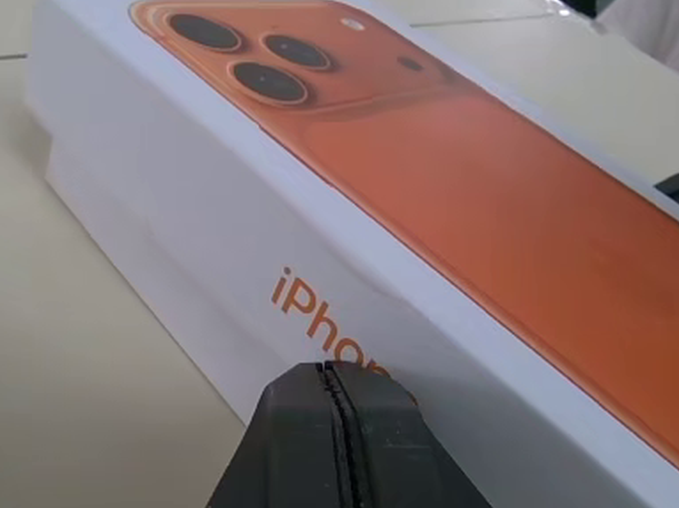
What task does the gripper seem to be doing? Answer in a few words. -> Handling a phone box
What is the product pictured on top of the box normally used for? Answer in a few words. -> Making calls and using apps
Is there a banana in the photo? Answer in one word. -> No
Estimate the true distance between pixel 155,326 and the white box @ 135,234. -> 0.7 inches.
